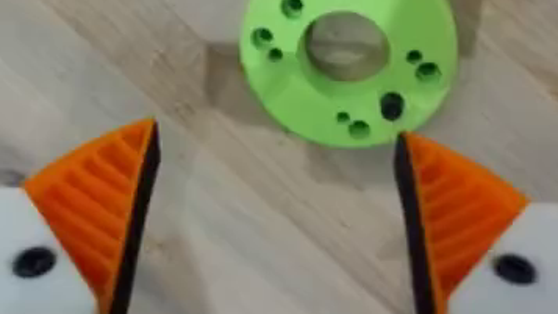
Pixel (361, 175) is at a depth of 28.2 centimetres.
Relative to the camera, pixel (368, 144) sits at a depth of 25.0 centimetres.
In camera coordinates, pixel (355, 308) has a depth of 32.3 centimetres.
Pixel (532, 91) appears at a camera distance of 24.5 centimetres.
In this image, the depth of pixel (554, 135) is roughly 25.2 centimetres.
